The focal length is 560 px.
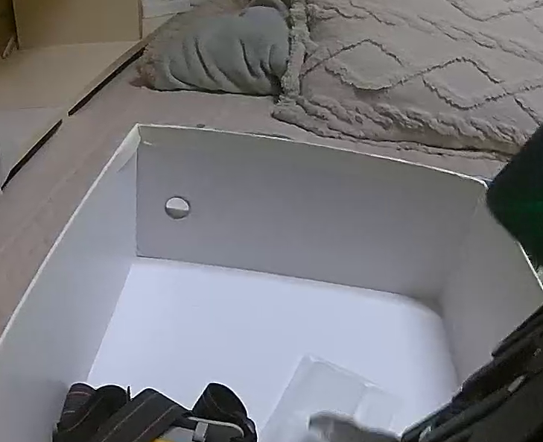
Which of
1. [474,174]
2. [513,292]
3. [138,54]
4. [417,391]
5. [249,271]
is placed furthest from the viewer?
[138,54]

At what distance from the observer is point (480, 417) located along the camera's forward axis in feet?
0.57

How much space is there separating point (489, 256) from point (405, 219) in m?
0.07

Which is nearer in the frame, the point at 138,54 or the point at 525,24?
the point at 525,24

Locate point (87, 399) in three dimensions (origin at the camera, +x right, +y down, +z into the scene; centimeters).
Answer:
(-9.5, 8.8, 26.4)

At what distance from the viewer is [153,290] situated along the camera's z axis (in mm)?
413

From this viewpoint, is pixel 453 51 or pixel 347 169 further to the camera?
pixel 453 51

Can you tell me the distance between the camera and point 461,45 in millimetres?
745

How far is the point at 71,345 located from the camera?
0.29 meters

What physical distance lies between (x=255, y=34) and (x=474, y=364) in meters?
0.61

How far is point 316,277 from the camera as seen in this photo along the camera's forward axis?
0.45 meters

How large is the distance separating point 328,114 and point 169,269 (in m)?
0.41

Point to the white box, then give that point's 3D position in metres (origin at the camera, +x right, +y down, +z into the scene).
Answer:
(303, 191), at (0.024, -0.022, 0.415)

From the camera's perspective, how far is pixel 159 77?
816 mm

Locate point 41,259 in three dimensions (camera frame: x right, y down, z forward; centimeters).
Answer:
(-19.6, 2.6, 44.9)

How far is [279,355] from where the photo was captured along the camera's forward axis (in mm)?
372

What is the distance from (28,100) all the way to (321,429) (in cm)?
61.5

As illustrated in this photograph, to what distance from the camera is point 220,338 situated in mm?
379
